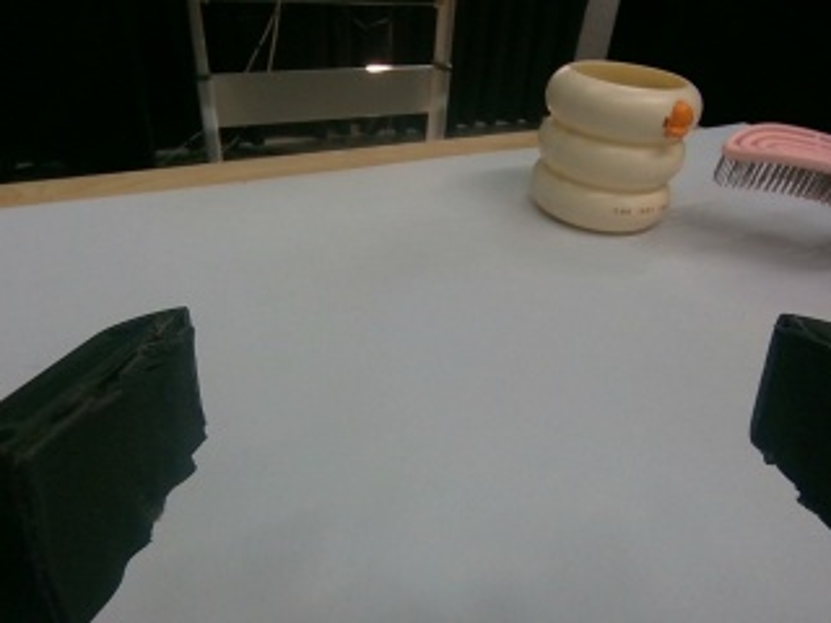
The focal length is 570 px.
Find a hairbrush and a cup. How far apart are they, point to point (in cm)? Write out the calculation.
Hairbrush: at (785, 159), depth ≈ 35.8 cm
Cup: at (624, 107), depth ≈ 35.0 cm
Offset in the image plane ≈ 11.1 cm
Depth offset = 35.8 - 35.0 = 0.8 cm
Straight-line distance = √(offset in the image plane² + depth offset²) = √(11.1² + 0.8²) = 11.1 cm
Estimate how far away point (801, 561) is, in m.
0.199
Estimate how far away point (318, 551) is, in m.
0.188
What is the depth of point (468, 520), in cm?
20.2
